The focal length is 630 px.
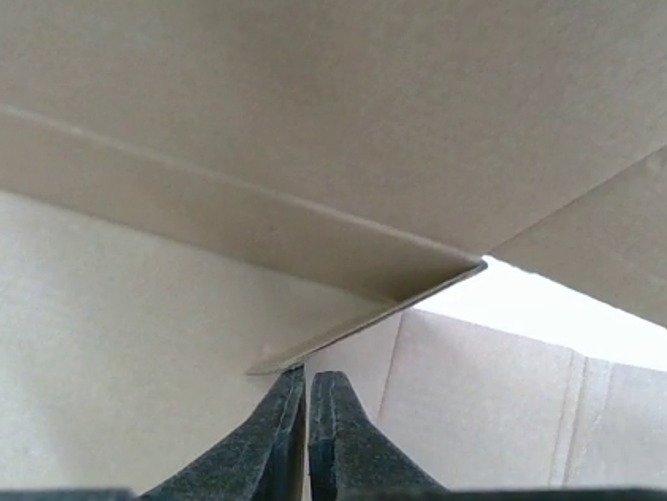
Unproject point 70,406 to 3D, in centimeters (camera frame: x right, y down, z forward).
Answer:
(-7.9, 4.7, 18.5)

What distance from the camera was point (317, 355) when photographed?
20.3cm

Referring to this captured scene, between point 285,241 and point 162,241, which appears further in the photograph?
point 162,241

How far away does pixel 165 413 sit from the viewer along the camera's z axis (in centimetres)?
18.6

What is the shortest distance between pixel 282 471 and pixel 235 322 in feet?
0.346

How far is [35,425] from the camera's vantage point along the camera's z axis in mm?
183

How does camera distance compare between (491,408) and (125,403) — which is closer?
(125,403)

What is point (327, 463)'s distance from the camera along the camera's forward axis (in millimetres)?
88

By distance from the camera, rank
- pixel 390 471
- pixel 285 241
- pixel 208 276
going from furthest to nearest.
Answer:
pixel 208 276 > pixel 285 241 > pixel 390 471

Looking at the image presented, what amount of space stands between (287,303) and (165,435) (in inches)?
2.15

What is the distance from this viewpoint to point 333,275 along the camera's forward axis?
190 mm

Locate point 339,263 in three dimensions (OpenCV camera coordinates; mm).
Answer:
(2, 4, 179)

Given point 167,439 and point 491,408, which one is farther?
point 491,408

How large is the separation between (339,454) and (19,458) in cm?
13.6

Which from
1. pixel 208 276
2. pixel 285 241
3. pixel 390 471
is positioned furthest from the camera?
pixel 208 276

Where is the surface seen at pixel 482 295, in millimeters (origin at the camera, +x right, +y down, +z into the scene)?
(52, 16, 215)

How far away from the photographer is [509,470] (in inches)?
7.91

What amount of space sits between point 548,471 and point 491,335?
4.9 centimetres

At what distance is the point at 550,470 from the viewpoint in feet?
0.660

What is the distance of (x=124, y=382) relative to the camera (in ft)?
0.611

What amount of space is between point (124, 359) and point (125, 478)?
35 mm

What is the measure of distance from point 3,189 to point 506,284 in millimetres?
164

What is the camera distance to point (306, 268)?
7.44 inches
